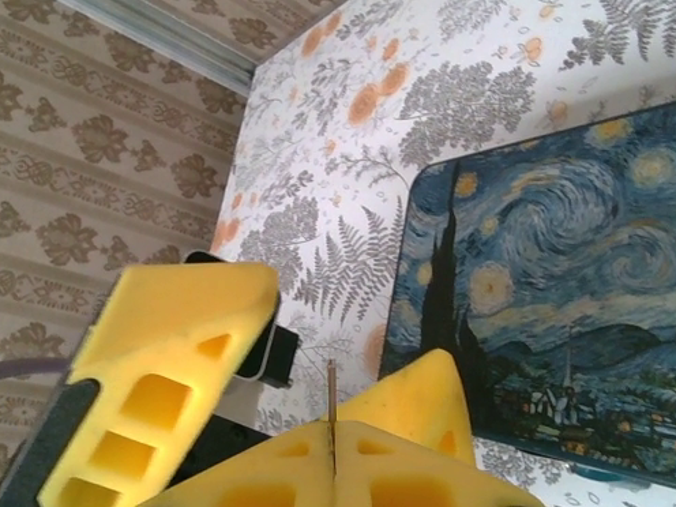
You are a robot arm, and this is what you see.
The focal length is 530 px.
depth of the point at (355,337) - 16.0 in
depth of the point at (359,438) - 3.3 in
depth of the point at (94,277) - 26.9 in
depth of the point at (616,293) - 7.3 in
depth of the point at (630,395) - 6.8 in
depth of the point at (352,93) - 20.4 in
